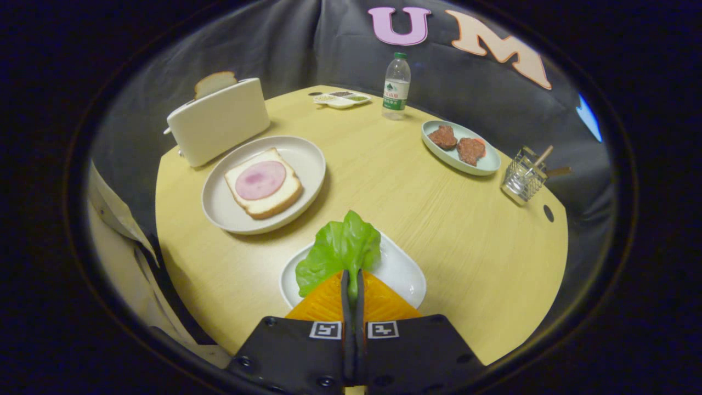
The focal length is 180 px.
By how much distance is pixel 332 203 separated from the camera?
0.832 ft

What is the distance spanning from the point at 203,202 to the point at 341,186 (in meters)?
0.22

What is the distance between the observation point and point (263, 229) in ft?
0.62

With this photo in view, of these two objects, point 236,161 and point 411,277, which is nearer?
point 411,277

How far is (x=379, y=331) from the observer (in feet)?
0.20

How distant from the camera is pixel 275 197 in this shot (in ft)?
0.73

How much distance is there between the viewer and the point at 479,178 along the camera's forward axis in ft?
1.00

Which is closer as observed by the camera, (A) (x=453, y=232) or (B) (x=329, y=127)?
(A) (x=453, y=232)

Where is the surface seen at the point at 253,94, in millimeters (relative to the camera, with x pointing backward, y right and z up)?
(-262, -217, 267)

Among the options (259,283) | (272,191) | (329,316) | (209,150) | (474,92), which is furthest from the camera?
(474,92)

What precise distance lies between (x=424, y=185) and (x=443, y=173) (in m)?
0.06

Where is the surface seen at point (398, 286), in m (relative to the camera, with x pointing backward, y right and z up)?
(-0.177, 0.048, -0.104)

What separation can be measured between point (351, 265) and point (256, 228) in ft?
0.40

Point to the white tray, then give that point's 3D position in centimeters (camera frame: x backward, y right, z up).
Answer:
[403,271], at (-18.6, 5.4, -8.8)

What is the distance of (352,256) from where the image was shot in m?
0.14

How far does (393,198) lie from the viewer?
26.7 cm

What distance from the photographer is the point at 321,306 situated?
8.8 centimetres

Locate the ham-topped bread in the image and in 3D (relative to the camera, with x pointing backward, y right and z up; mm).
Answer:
[263,184], at (-234, -133, 34)

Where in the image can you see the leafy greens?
(340, 251)

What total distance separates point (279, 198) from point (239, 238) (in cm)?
8.7
